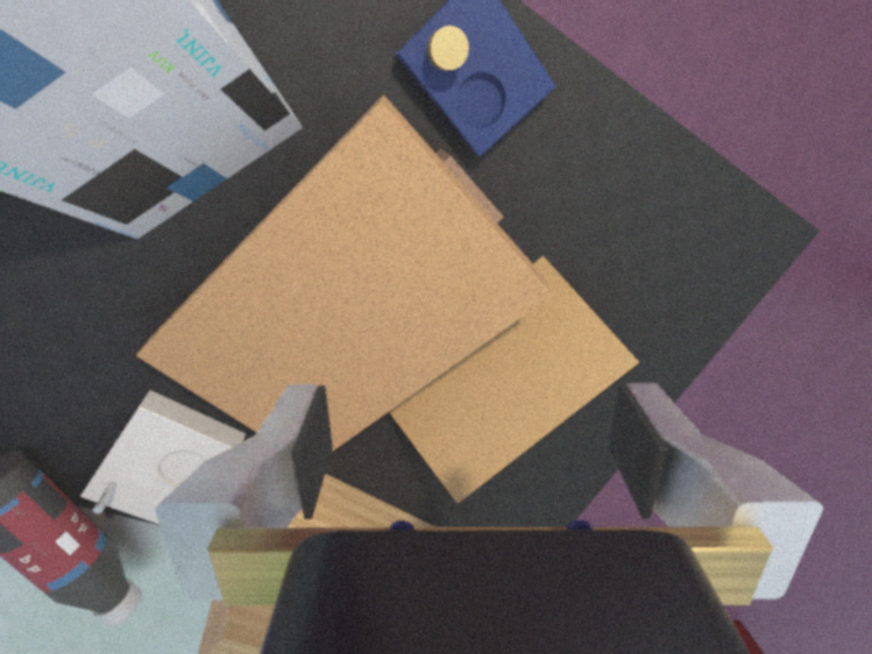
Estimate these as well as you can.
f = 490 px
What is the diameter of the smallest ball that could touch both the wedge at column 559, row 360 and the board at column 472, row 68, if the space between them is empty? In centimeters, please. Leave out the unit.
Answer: 8.4
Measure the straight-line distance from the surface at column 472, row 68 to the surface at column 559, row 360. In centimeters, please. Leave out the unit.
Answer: 18.5
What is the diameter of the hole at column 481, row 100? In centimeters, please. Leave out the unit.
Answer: 2.8
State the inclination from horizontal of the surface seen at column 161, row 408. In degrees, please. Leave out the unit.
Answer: 89
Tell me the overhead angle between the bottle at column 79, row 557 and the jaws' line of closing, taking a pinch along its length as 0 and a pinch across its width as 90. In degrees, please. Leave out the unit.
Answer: 72
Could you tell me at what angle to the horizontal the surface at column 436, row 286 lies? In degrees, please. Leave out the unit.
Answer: 11
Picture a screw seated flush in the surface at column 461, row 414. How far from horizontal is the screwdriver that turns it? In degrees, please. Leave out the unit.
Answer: 52
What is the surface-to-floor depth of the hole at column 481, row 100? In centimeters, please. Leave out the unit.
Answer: 0.6
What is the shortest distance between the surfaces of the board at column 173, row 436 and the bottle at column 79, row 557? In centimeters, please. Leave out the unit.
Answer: 1.3
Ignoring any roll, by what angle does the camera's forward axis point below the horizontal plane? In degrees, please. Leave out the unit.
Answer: 62
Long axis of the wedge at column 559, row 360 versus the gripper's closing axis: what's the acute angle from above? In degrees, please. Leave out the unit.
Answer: 41
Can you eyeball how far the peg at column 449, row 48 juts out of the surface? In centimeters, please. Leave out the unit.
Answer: 1.6
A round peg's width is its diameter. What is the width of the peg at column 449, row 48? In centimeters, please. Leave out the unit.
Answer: 1.9
